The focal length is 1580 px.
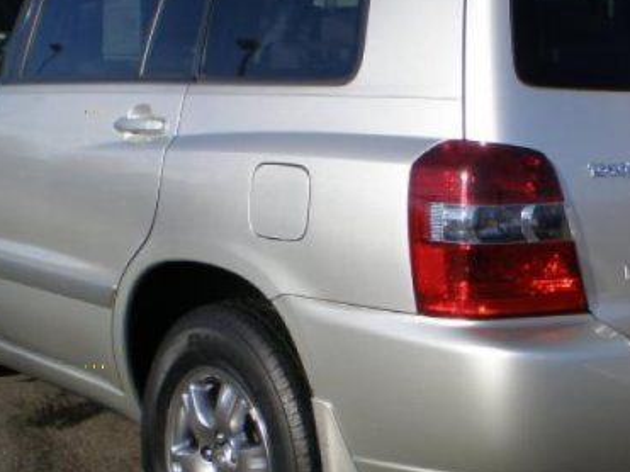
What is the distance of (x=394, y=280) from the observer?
3528 millimetres

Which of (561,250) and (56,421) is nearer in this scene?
(561,250)

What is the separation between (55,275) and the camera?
4.77 metres

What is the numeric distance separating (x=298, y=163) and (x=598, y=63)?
2.47ft

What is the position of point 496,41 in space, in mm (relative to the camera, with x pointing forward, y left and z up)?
(3564, -410, 439)

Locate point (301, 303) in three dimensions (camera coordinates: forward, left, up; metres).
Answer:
(3.76, 0.03, -0.16)

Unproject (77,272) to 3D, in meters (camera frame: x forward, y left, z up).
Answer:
(4.66, 0.69, -0.11)

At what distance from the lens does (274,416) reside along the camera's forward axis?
3.85m

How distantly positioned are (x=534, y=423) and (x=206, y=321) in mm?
1046

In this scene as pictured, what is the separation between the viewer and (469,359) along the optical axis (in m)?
3.40

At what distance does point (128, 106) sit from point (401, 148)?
118 centimetres

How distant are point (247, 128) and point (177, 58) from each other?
20.2 inches

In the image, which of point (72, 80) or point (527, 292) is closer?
point (527, 292)

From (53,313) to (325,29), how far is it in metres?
1.41

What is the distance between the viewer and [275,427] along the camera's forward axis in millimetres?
3848

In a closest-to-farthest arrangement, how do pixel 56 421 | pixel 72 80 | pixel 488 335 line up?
pixel 488 335 → pixel 72 80 → pixel 56 421

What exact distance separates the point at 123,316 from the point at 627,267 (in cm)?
156

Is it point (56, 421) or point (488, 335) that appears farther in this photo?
point (56, 421)

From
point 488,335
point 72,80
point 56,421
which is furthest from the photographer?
point 56,421

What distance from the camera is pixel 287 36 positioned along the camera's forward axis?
4124 mm

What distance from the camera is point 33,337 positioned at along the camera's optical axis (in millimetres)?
5063

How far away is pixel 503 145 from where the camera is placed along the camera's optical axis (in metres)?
3.47

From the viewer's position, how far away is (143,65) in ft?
15.1
